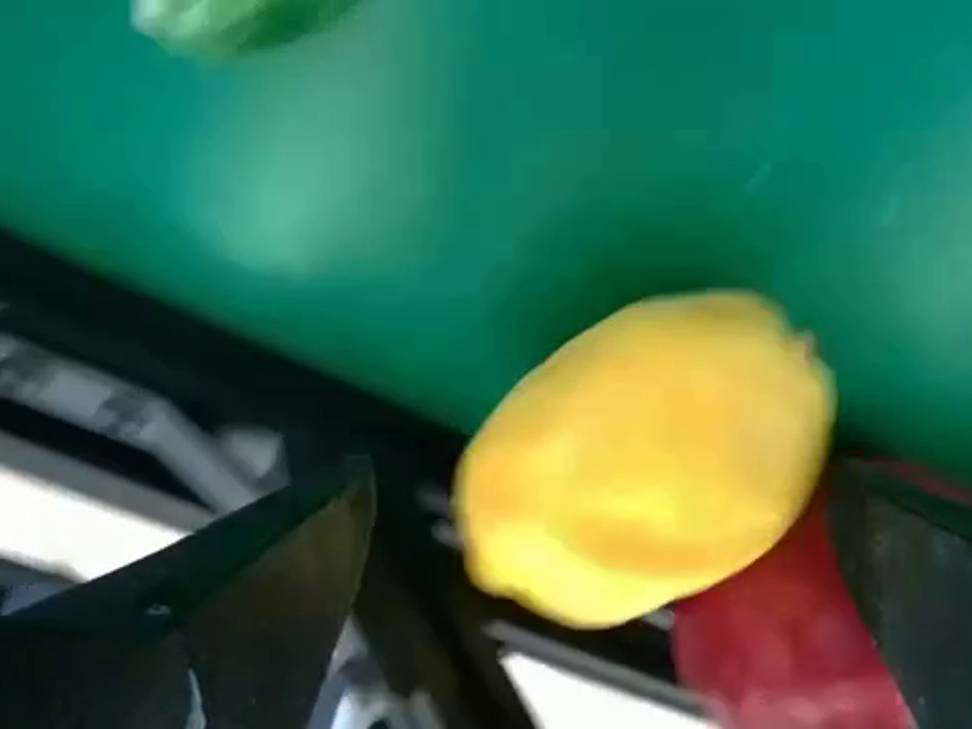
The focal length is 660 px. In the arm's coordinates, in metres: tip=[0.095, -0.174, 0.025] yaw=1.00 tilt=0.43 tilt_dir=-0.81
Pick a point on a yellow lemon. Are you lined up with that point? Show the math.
Yellow lemon: at (649, 452)
Going straight down, the gripper lands at: (578, 484)
Gap right in the image ≈ 0.011 m
Gap up in the image ≈ 0.007 m
Image right, in the arm's axes = (cos(yaw), sin(yaw)) = (cos(1.00), sin(1.00)) = (0.540, 0.841)
Image up, in the arm's axes = (-sin(yaw), cos(yaw)) = (-0.841, 0.540)
Move = gap right × image right + gap up × image up = 0.011 × (0.540, 0.841) + 0.007 × (-0.841, 0.540) = (0.000, 0.013) m
Goal = tip + move = (0.095, -0.174) + (0.000, 0.013) = (0.095, -0.161) m
Length of the move = √(0.000² + 0.013²) = 0.013 m
Lined up (within 0.02 m)? 0.013 < 0.02, so yes
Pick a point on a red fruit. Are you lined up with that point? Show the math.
Red fruit: at (780, 616)
Going straight down, the gripper lands at: (578, 484)
Gap right in the image ≈ 0.037 m
Gap up in the image ≈ -0.023 m
Image right, in the arm's axes = (cos(yaw), sin(yaw)) = (cos(1.00), sin(1.00)) = (0.540, 0.841)
Image up, in the arm's axes = (-sin(yaw), cos(yaw)) = (-0.841, 0.540)
Move = gap right × image right + gap up × image up = 0.037 × (0.540, 0.841) + (-0.023) × (-0.841, 0.540) = (0.039, 0.019) m
Goal = tip + move = (0.095, -0.174) + (0.039, 0.019) = (0.134, -0.155) m
Length of the move = √(0.039² + 0.019²) = 0.043 m
Lined up (within 0.02 m)? 0.043 ≥ 0.02, so no
